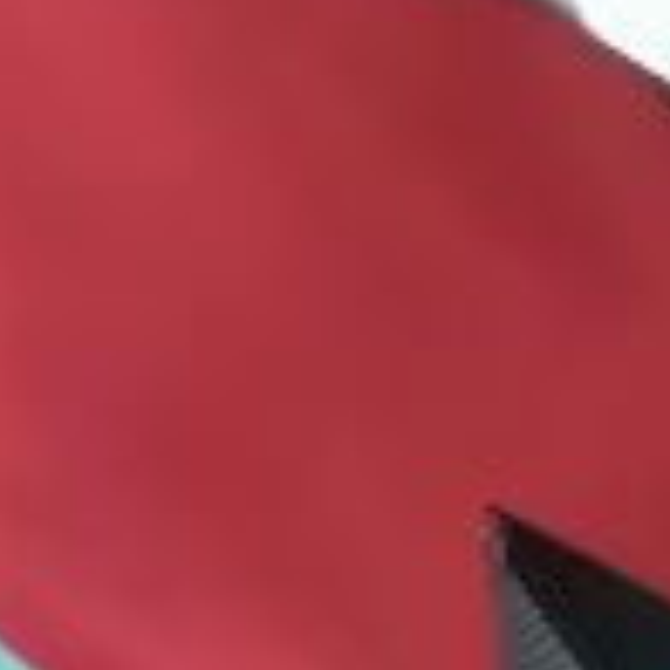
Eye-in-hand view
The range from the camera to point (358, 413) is 28.7 centimetres.
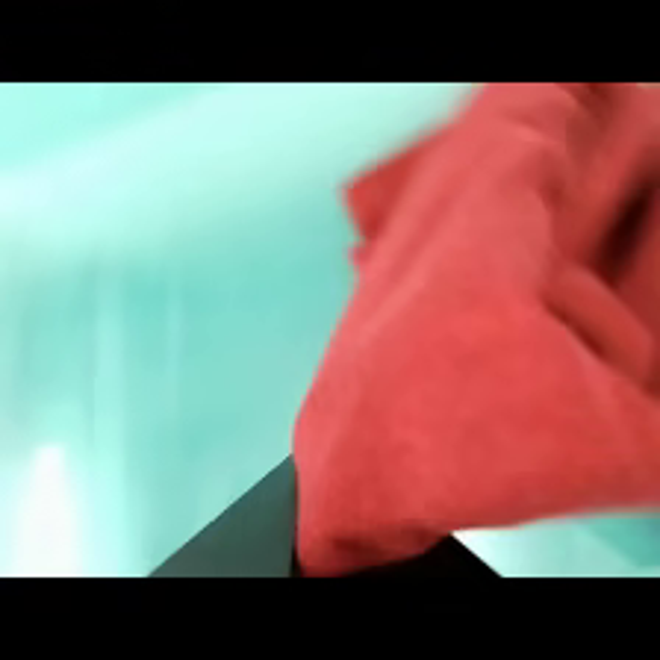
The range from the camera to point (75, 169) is 53.2 centimetres.
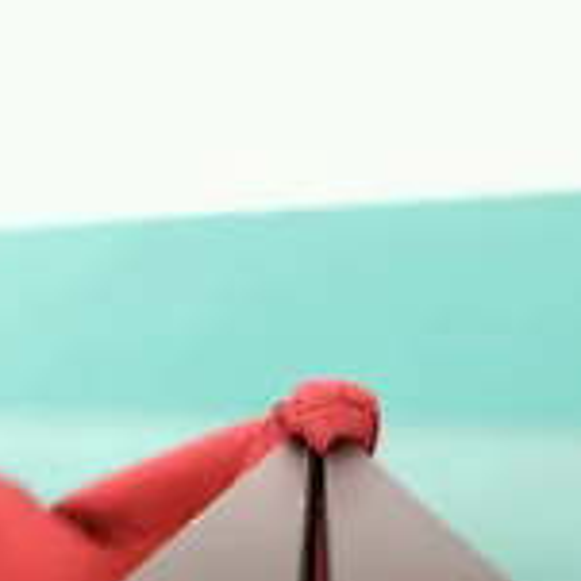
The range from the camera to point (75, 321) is 92.5 centimetres.
